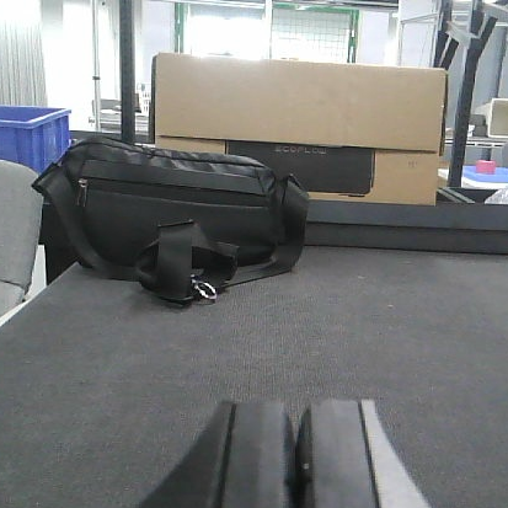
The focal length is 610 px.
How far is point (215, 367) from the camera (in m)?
0.537
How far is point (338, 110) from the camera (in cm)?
93.5
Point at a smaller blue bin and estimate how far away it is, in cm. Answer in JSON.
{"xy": [30, 135], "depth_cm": 145.4}
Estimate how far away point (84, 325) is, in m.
0.623
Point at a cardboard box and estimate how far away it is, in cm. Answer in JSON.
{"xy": [357, 129], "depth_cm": 94.2}
